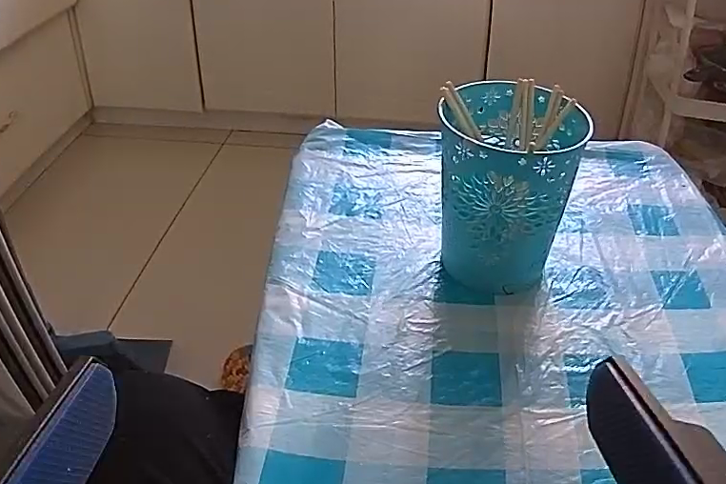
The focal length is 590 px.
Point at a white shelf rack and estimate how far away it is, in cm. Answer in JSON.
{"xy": [661, 109], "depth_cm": 112.5}
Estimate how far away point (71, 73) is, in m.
1.484
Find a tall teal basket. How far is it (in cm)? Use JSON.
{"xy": [502, 199], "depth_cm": 44.4}
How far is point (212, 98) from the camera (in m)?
1.544
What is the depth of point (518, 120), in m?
0.514
